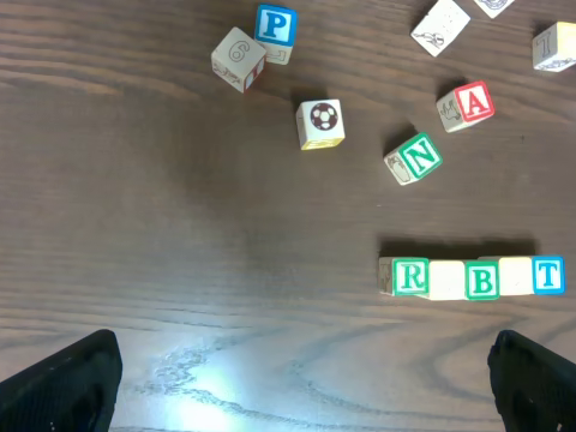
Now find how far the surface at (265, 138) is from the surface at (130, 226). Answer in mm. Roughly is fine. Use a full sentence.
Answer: The real-world distance between the surface at (130, 226) and the surface at (265, 138) is approximately 126 mm.
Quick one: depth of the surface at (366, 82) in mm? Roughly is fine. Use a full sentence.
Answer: The scene depth at the surface at (366, 82) is 334 mm.
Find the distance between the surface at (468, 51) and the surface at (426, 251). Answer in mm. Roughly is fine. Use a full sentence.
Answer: The Euclidean distance from the surface at (468, 51) to the surface at (426, 251) measures 188 mm.
